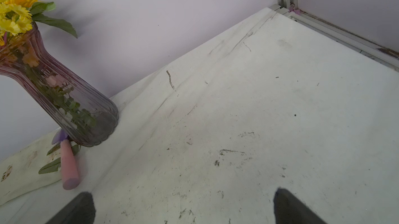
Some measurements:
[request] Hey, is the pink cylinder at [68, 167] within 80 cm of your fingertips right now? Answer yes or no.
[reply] yes
